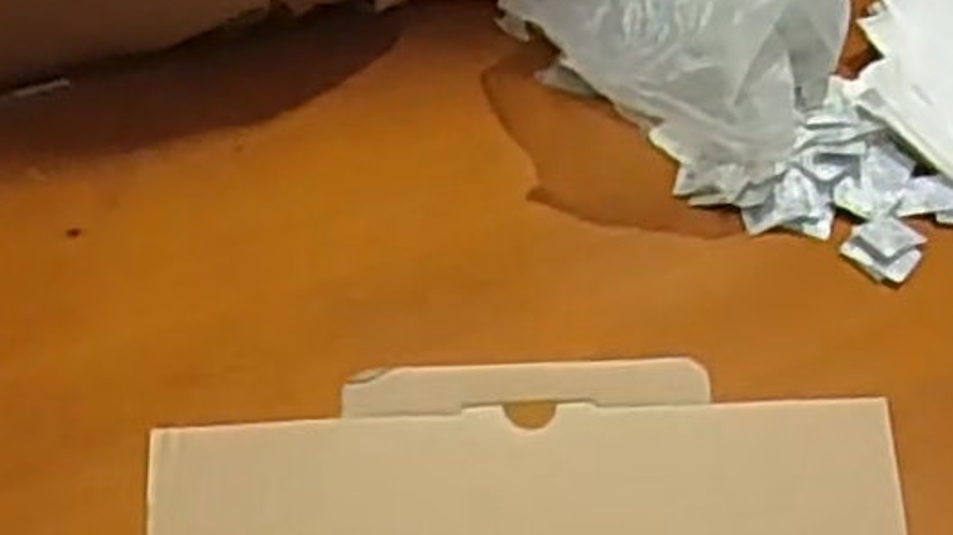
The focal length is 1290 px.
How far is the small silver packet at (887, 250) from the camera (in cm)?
74.9
